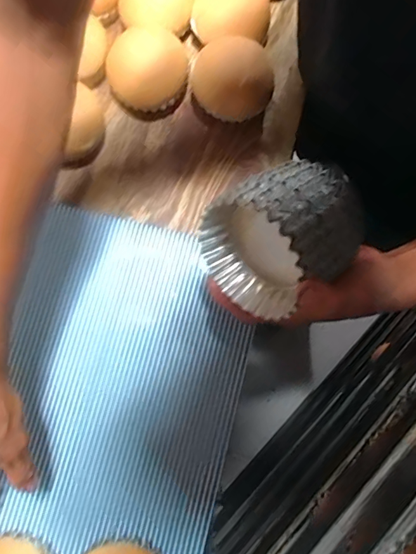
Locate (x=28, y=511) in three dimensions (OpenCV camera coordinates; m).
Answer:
(-0.167, 0.218, 0.410)

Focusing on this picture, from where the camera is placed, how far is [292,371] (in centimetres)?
113.0

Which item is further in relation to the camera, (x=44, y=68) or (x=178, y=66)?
(x=178, y=66)

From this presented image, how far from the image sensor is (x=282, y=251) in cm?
33.5

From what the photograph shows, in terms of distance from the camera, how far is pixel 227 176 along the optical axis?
1.687ft

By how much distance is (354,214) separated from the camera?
33.6 cm

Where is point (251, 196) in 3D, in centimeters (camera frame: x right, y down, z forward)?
(3.0, -5.7, 30.9)

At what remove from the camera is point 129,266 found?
0.469 metres

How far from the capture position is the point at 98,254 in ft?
1.520

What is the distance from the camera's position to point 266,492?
0.760 m

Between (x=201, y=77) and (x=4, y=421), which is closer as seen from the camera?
(x=4, y=421)

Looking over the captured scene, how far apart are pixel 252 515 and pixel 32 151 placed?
26.68 inches

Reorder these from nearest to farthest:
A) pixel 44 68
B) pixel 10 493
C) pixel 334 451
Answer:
pixel 44 68, pixel 10 493, pixel 334 451

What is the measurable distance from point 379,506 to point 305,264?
0.331m

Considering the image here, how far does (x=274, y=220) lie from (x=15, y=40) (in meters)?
0.183

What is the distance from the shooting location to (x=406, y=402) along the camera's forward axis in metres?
0.601

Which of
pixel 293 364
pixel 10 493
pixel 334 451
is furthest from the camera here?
pixel 293 364

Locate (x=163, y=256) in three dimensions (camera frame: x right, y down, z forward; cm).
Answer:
(-4.7, -2.2, 47.4)

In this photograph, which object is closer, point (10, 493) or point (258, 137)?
point (10, 493)

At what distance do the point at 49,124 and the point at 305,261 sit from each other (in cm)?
18.7

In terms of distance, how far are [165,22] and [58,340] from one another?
0.390 meters

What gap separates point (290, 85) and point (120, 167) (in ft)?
0.745

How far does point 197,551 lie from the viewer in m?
0.400
